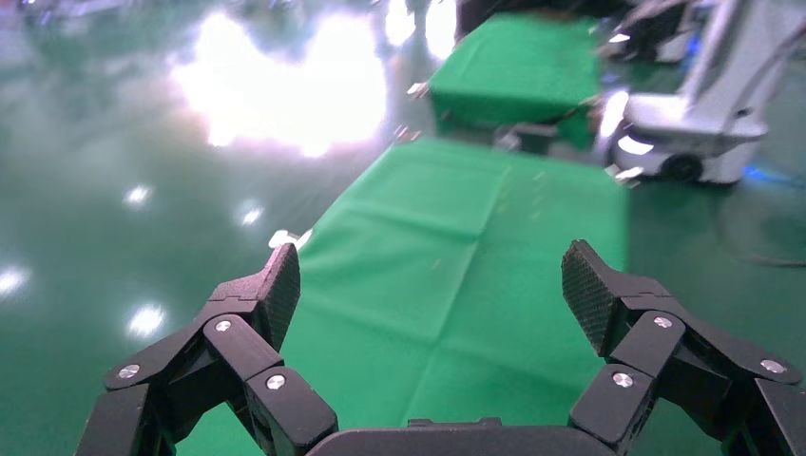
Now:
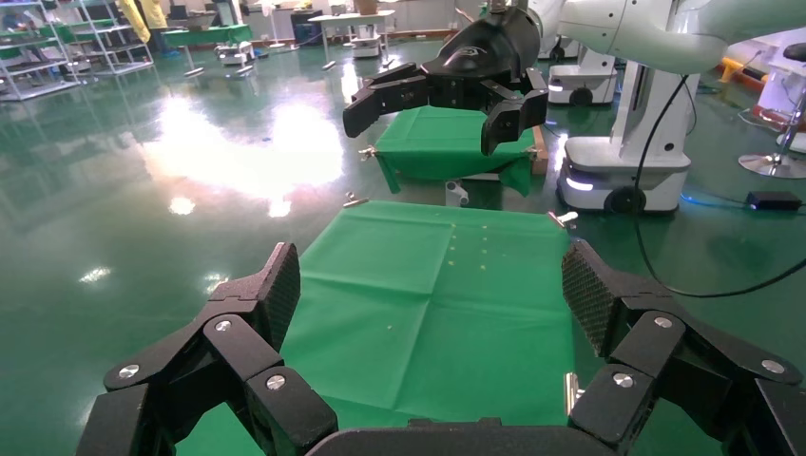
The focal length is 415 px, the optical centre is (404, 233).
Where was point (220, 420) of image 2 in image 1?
hidden
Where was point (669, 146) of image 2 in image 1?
[743, 113]
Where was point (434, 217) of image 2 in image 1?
[486, 161]
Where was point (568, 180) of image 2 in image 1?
[622, 142]
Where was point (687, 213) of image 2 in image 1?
[748, 187]
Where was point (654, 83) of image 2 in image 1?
[741, 37]
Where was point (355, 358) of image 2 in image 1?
[400, 291]
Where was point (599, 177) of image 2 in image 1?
[658, 139]
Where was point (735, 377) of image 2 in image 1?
on the gripper
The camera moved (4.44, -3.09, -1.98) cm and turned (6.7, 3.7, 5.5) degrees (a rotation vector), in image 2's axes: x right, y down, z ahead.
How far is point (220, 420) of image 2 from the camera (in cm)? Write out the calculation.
In image 1: hidden, so can't triangulate
Depth ≈ 58.7 cm
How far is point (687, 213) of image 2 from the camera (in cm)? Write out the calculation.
In image 1: (748, 187)
Lens distortion: small
Corrected for the turn = (748, 187) rotated by (-6.7, -3.7, -5.5) degrees = (699, 207)
Shift in x = 699 − 687 = 12 px
Pixels from centre = 699 − 404 = 295 px
Depth = (focal length × move right − pixels from centre × move ahead) ÷ shift = (415 × 4.44 − 295 × (-1.98)) ÷ 12 = (1842.6 − (-584.1)) ÷ 12 = 2426.7 ÷ 12 = 202.2 cm
